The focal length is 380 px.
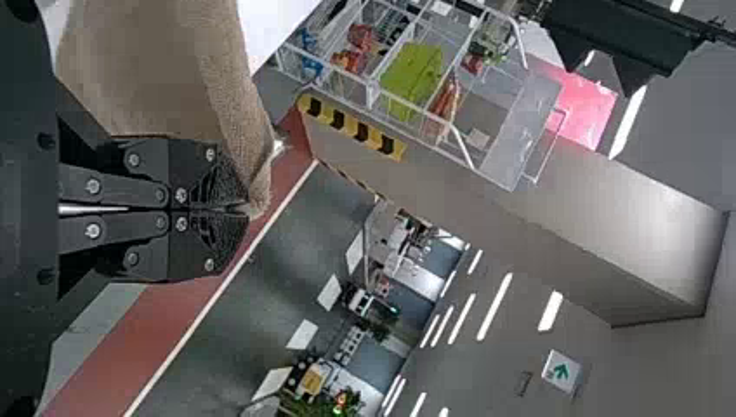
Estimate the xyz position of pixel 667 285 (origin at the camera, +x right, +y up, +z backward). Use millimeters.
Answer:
(1648, -442, -2094)

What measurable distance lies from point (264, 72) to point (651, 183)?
2.447m

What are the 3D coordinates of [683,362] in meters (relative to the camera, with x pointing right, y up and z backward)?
(1.665, -0.836, -2.012)

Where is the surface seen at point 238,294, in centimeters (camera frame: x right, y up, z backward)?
(-119.3, -77.2, -331.8)

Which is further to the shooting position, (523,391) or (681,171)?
(523,391)

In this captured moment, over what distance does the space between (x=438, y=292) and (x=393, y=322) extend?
2.038 meters

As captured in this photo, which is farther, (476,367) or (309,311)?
(309,311)

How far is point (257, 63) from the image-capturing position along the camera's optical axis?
693 mm

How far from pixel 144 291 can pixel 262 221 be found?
0.980 m

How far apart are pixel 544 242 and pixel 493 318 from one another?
4.200m

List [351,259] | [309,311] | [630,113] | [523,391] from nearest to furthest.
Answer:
[523,391], [630,113], [309,311], [351,259]

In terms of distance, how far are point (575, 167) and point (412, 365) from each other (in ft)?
35.700

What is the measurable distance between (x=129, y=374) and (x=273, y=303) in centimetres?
192.5

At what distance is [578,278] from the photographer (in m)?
2.480

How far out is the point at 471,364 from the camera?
5.897m

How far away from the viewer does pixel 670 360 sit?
82.54 inches

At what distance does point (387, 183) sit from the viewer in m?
2.863

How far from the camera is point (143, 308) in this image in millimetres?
2361

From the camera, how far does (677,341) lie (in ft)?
6.933

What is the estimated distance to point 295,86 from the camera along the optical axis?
2.454 meters

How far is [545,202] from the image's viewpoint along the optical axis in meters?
2.278

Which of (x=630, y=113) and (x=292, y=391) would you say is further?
(x=292, y=391)

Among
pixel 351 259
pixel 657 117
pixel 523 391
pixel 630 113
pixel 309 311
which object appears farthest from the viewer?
pixel 351 259
